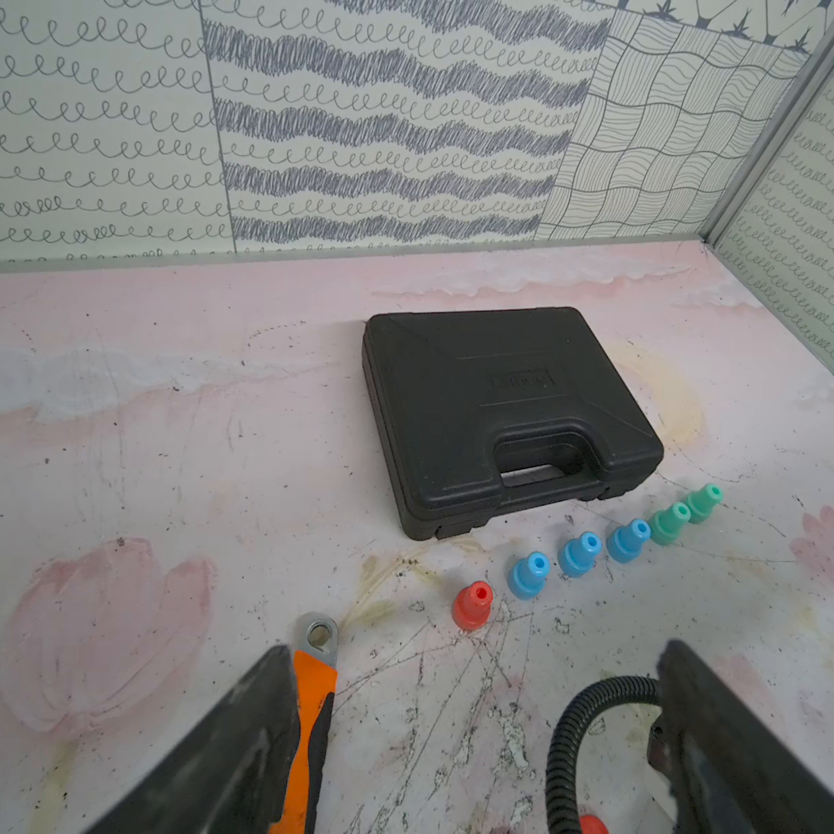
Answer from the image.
end effector tip to the case at (497, 389) distance: 12.2 in
